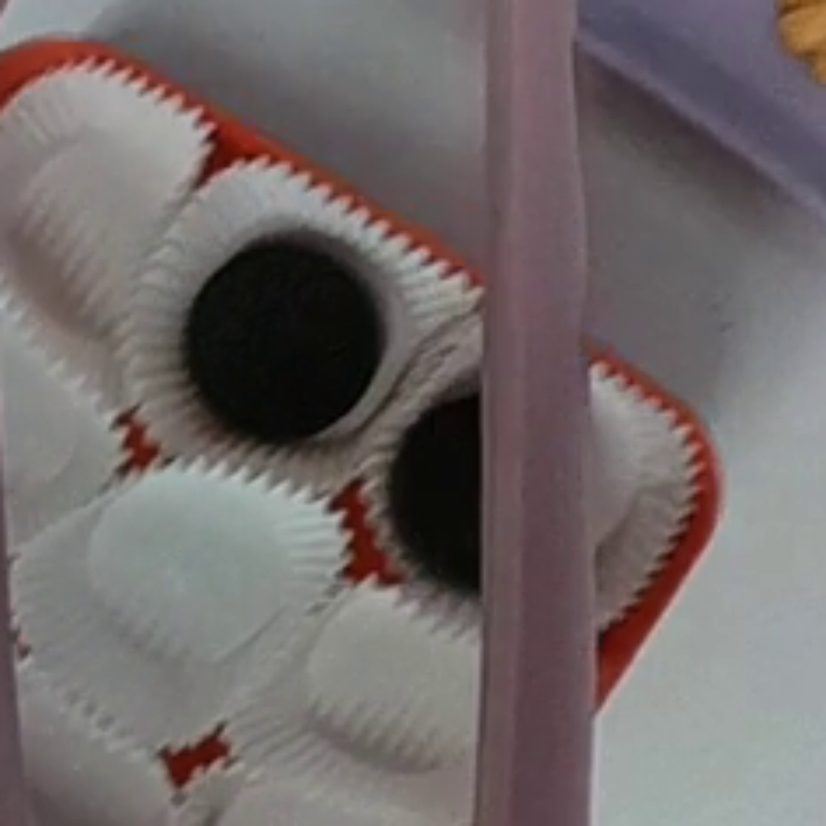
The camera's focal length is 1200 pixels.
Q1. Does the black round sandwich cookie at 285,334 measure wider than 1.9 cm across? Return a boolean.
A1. True

